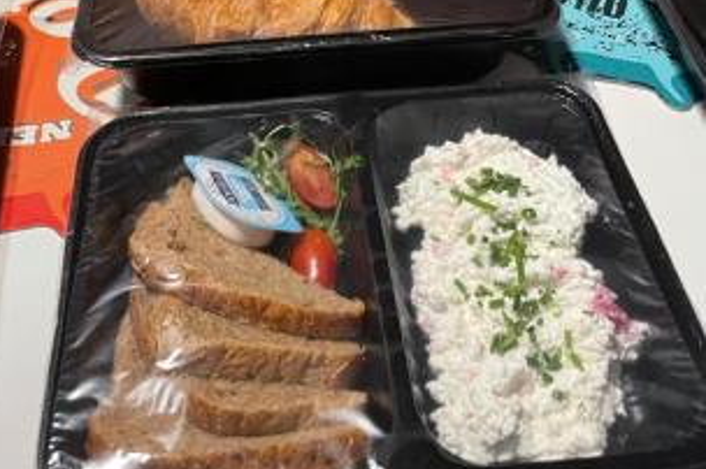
### distance camera the sliced bread slice at pixel (221,453)
Approx. 553 millimetres.

